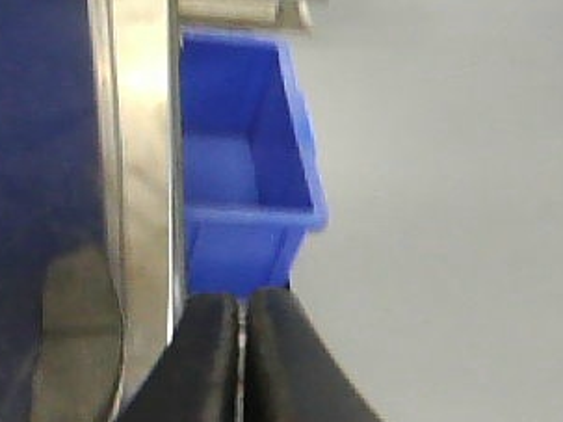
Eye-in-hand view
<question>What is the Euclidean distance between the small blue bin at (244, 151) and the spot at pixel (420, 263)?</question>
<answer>~37.4 centimeters</answer>
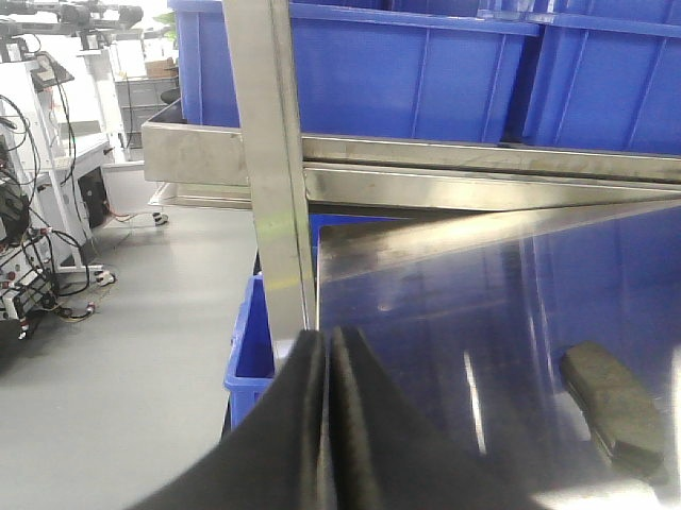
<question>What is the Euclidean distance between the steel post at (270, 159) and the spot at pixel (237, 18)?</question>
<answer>~14.6 centimeters</answer>
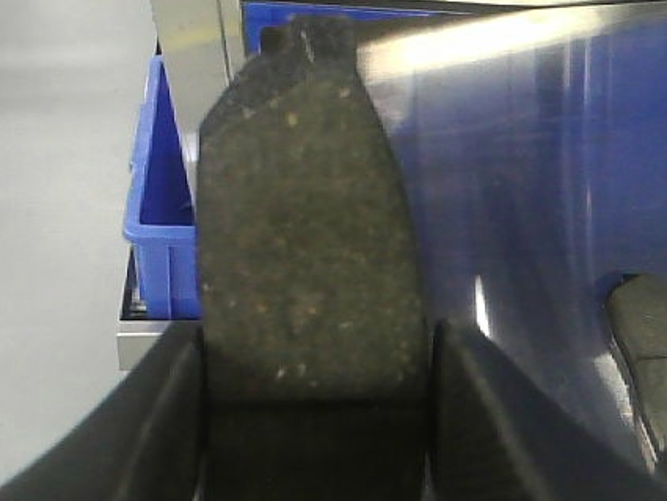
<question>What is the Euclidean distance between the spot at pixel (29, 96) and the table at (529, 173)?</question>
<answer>~159.9 centimeters</answer>
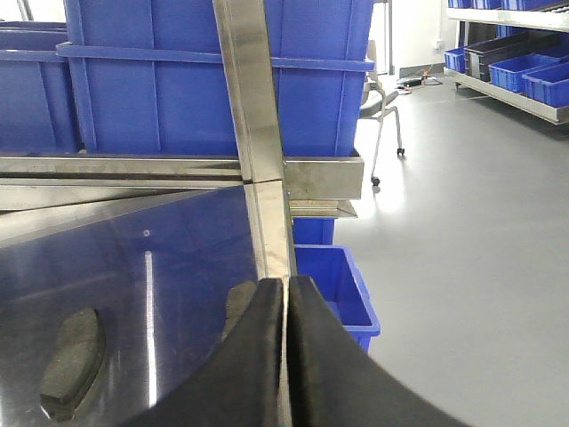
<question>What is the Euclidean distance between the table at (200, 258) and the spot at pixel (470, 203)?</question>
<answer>~220.7 centimeters</answer>
